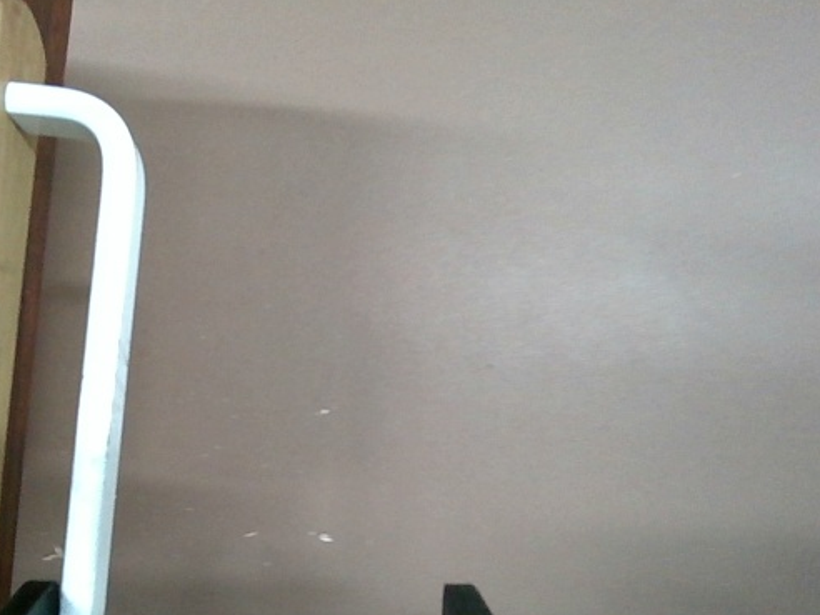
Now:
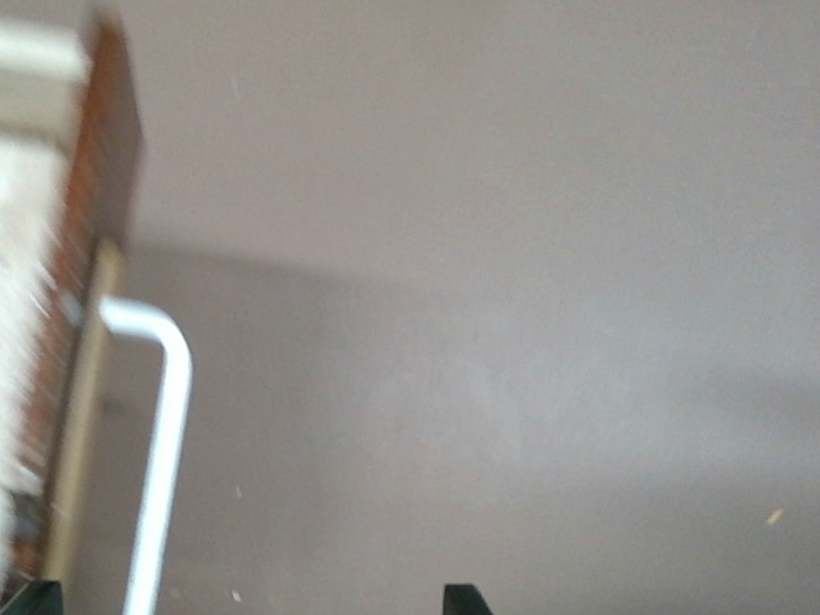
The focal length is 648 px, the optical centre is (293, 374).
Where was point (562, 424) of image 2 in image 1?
[749, 308]
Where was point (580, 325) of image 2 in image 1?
[776, 174]
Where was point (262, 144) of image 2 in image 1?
out of view
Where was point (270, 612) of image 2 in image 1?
[366, 554]
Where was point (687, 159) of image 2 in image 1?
out of view
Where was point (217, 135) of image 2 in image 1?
out of view
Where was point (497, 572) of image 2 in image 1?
[660, 503]
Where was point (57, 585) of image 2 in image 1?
on the gripper
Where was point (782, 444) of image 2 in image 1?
out of view
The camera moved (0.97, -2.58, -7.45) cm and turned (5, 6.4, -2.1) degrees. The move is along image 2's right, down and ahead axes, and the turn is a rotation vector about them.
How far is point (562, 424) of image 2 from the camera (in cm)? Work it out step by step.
In image 1: (749, 308)
Lens distortion: small
Corrected for the turn = (749, 308) rotated by (-5, -6.4, 2.1) degrees = (648, 382)
Shift in x = 648 - 562 = 86 px
Pixels from centre = 648 - 293 = 355 px
Depth = (focal length * move right - pixels from centre * move ahead) / shift = (648 * 0.97 - 355 * (-7.45)) / 86 = (628.56 - (-2644.75)) / 86 = 3273.31 / 86 = 38.1 cm
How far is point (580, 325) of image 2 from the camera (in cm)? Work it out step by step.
In image 1: (776, 174)
Lens distortion: small
Corrected for the turn = (776, 174) rotated by (-5, -6.4, 2.1) degrees = (669, 261)
Shift in x = 669 - 580 = 89 px
Pixels from centre = 669 - 293 = 376 px
Depth = (focal length * move right - pixels from centre * move ahead) / shift = (648 * 0.97 - 376 * (-7.45)) / 89 = (628.56 - (-2801.2)) / 89 = 3429.76 / 89 = 38.5 cm
